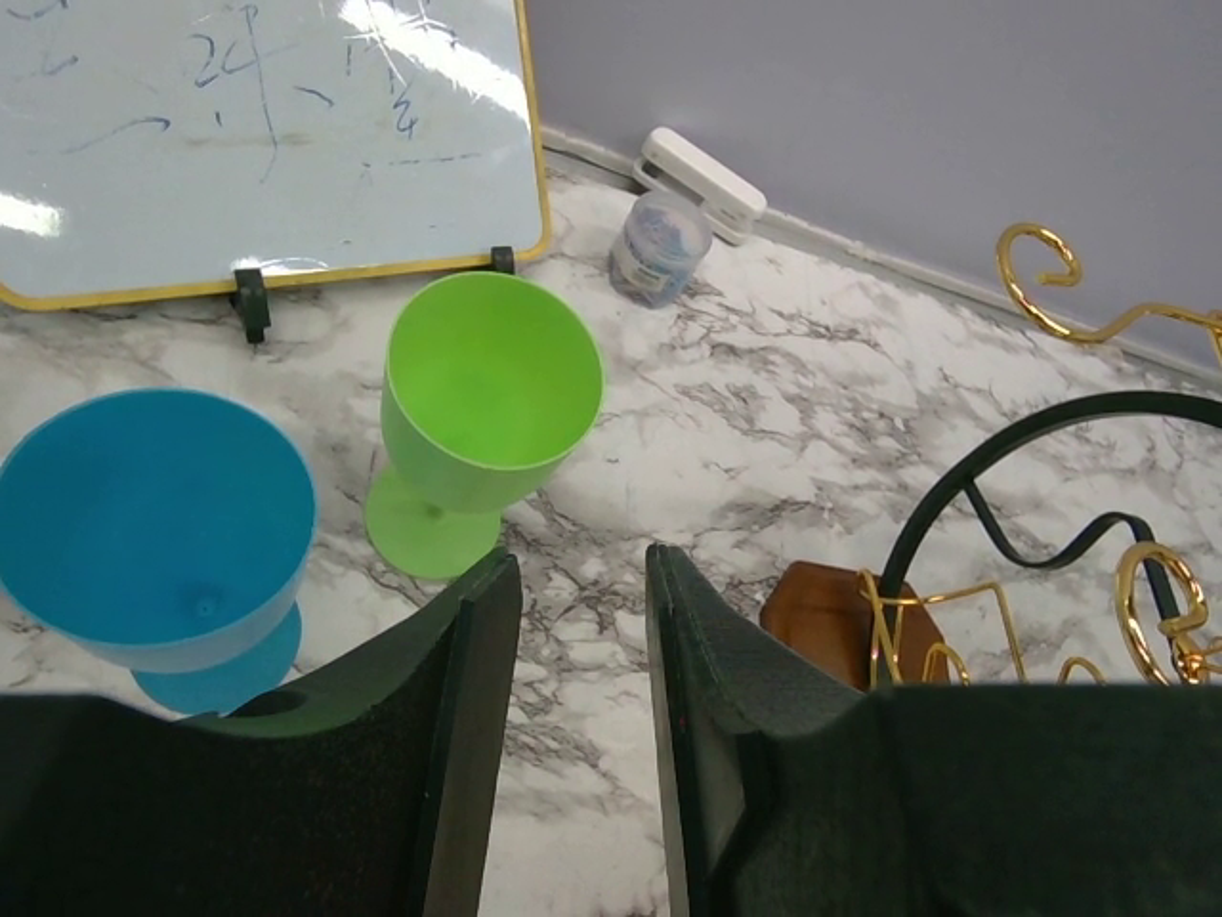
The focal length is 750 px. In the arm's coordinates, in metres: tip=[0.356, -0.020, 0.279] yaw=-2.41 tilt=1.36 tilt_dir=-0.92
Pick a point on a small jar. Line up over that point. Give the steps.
Small jar: pixel (659, 245)
Where the gripper would land: (408, 731)
Gap right in the picture: about 0.117 m
Gap up in the picture: about 0.299 m
Picture right, in the arm's axes = (cos(yaw), sin(yaw)) = (cos(-2.41), sin(-2.41)) = (-0.744, -0.668)
Picture up, in the arm's axes = (-sin(yaw), cos(yaw)) = (0.668, -0.744)
Move = gap right * picture right + gap up * picture up = 0.117 * (-0.744, -0.668) + 0.299 * (0.668, -0.744) = (0.113, -0.301) m
Target = tip + move = (0.356, -0.020) + (0.113, -0.301) = (0.469, -0.321) m
Length of the move = sqrt(0.113^2 + (-0.301)^2) = 0.322 m
Already lined up (within 0.02 m)? 0.322 >= 0.02, so no
